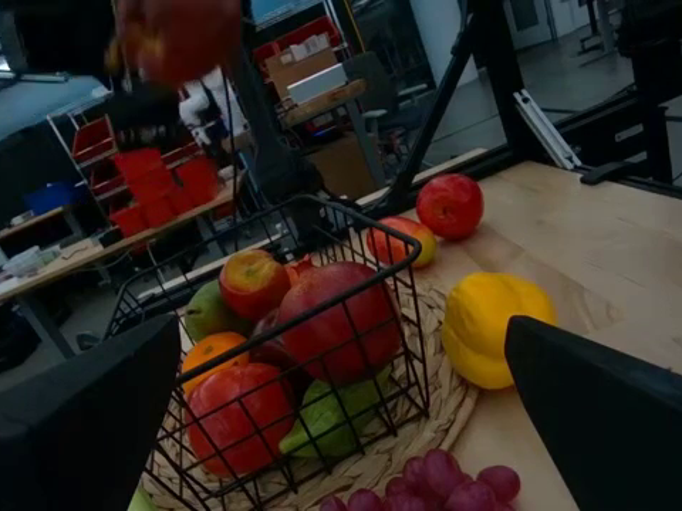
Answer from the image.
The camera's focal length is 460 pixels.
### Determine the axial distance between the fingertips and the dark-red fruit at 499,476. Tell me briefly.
0.087 m from the fingertips.

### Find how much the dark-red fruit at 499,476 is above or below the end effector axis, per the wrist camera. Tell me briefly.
Just 0.130 m down.

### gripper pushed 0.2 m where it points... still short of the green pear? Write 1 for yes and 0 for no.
1

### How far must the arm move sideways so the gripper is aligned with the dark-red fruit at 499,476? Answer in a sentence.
My estimate is 0.086 m to the right.

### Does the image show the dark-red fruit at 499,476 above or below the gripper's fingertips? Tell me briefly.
The dark-red fruit at 499,476 appears below the gripper's fingertips in the image.

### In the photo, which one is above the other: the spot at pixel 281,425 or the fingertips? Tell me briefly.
The fingertips appear above the spot at pixel 281,425 in the photo.

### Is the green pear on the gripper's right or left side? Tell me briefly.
left

